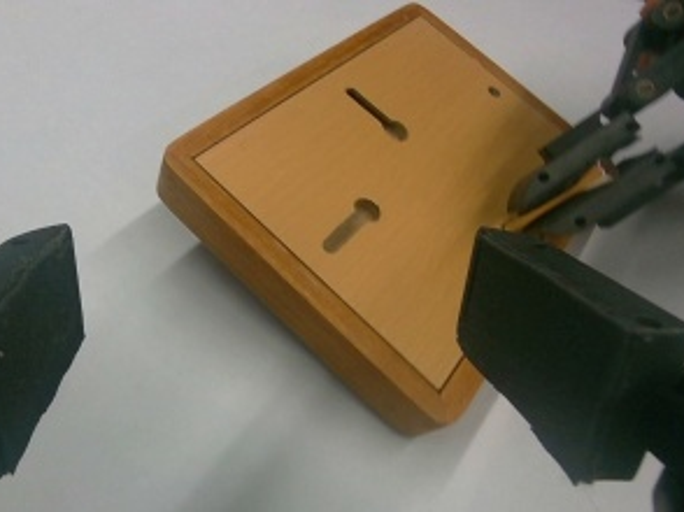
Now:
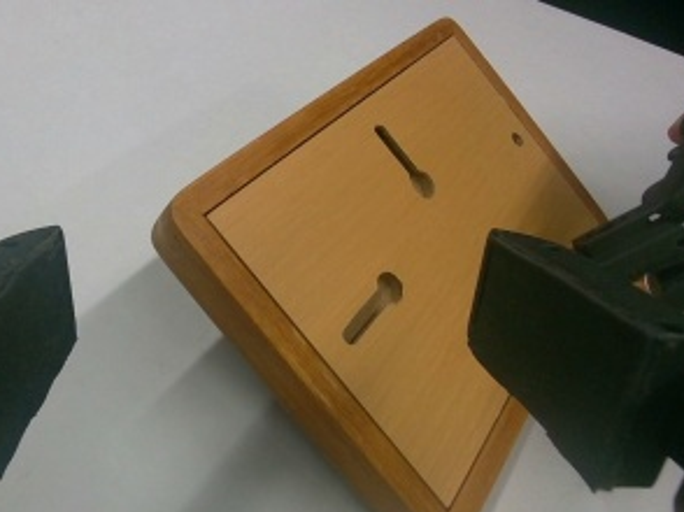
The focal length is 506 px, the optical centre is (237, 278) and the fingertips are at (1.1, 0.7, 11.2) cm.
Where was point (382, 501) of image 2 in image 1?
[376, 390]
